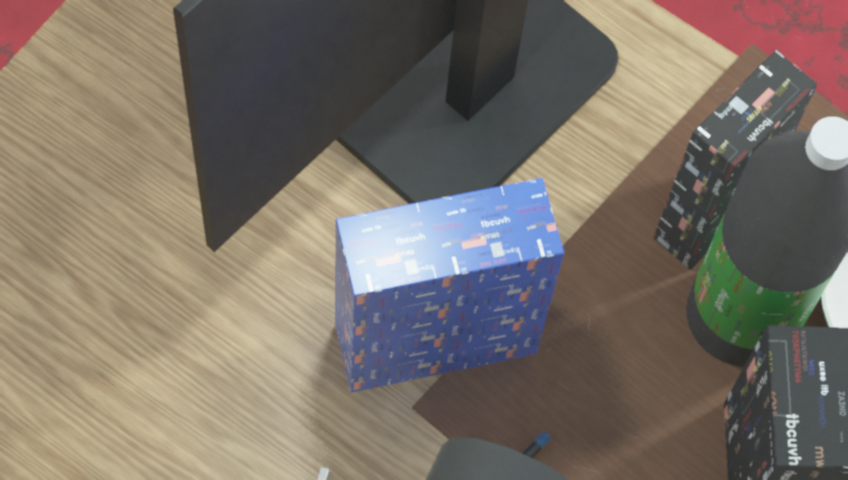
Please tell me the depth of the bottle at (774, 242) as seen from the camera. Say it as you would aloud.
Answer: one hundred thirty-five centimetres
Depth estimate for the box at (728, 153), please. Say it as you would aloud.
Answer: one hundred forty-two centimetres
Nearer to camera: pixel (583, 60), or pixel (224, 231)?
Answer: pixel (224, 231)
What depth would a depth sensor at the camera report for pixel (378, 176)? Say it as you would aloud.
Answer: one hundred sixty-one centimetres
